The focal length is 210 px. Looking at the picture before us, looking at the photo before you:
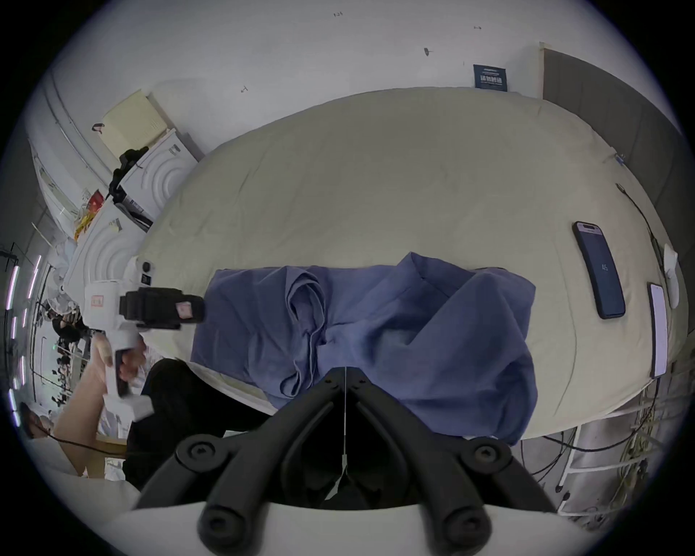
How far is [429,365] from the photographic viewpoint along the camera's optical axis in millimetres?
126

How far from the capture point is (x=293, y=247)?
0.301m

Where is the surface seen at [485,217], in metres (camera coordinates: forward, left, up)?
(0.229, -0.185, 0.083)

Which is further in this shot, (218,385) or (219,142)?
(219,142)

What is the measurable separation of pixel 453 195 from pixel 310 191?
24.8 cm

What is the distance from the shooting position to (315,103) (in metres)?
0.831

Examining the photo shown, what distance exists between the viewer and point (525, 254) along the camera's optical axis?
0.623 ft

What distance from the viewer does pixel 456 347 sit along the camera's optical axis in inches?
4.77

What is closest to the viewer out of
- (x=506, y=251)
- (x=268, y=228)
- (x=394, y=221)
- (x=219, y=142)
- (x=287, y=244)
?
(x=506, y=251)

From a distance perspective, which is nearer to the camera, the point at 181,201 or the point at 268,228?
the point at 268,228

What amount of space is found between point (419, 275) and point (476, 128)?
0.451 m

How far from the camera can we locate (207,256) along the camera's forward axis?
0.372m

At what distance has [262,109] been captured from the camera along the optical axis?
2.832ft

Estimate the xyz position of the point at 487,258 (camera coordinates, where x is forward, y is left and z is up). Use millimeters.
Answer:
(205, -163, 23)

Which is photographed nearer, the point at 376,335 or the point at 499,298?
the point at 499,298

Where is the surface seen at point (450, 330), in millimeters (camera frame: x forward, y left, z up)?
(125, -69, -35)

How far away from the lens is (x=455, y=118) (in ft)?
1.222

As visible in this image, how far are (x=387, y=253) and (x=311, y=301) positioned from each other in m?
0.108

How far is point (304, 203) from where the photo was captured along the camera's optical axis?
0.345 meters

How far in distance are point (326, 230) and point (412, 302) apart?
183 mm

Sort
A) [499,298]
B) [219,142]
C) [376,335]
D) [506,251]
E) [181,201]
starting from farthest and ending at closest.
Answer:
[219,142], [181,201], [506,251], [376,335], [499,298]

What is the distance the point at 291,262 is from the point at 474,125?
51.5cm

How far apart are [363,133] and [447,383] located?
0.530m
